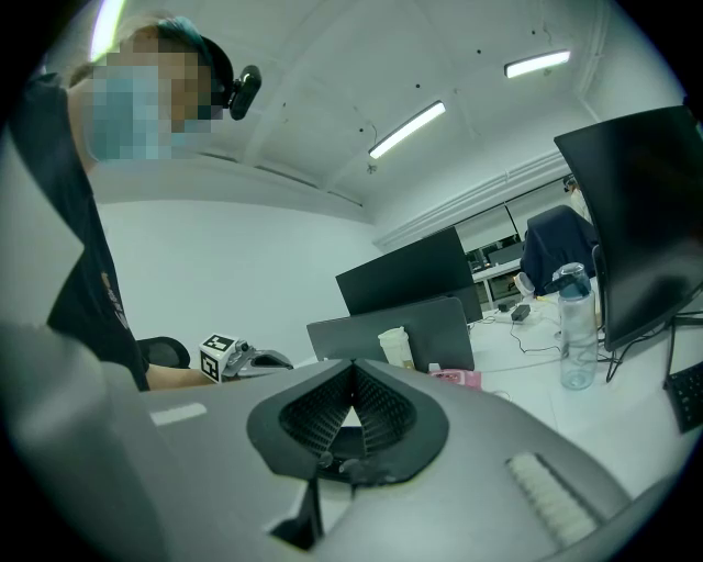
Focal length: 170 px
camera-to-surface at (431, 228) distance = 3.05 metres
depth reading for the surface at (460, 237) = 2.93 metres
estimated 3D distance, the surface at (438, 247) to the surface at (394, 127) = 2.74 metres
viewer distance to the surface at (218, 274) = 1.36 metres
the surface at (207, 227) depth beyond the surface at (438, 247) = 0.83 metres
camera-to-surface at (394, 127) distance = 2.06 metres
